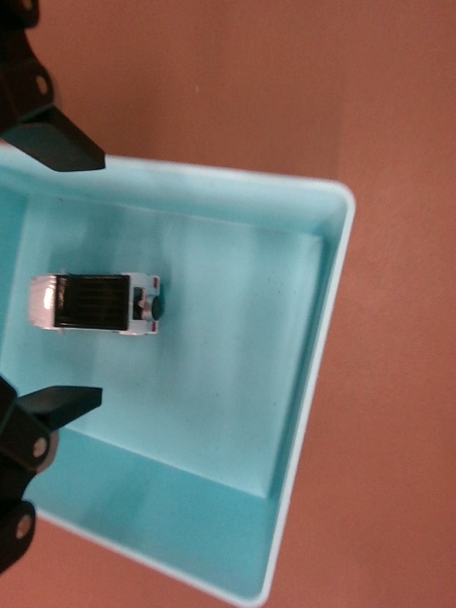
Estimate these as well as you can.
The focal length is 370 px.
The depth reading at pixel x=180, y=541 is 239 mm.
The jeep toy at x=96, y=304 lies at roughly 275 mm from the camera.
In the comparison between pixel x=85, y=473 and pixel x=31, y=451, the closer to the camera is pixel x=31, y=451.
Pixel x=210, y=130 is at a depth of 318 mm.
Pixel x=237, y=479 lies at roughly 306 mm from the camera.
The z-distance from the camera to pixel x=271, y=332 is 300 mm.
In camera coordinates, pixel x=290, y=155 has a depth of 300 mm.
